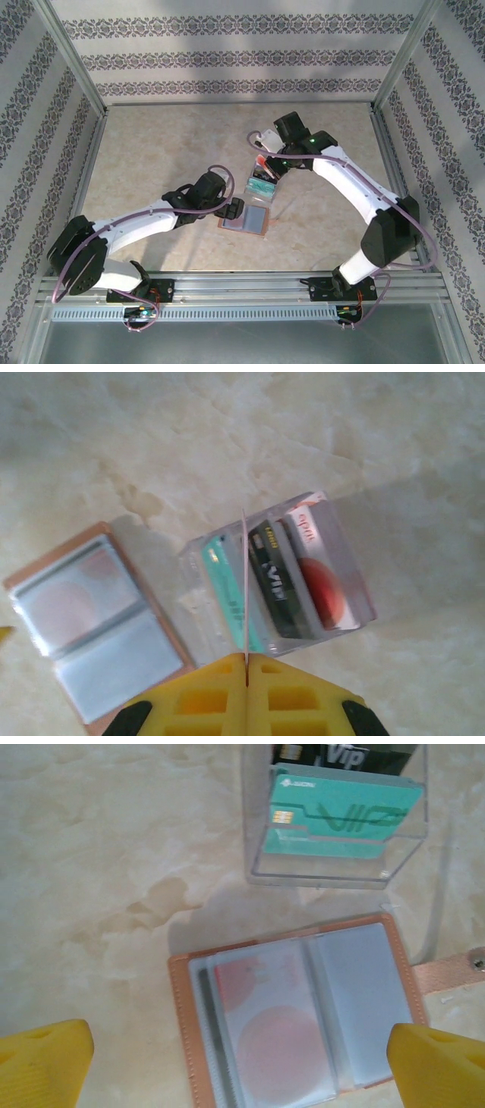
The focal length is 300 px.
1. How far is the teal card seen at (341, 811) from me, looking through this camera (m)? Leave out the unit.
0.179
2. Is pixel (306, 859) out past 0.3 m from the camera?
No.
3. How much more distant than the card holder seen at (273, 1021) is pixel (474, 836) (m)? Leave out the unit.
0.073
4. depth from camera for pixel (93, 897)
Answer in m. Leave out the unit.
0.182
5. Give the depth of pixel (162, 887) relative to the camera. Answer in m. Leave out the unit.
0.191
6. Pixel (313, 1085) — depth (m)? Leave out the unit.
0.170
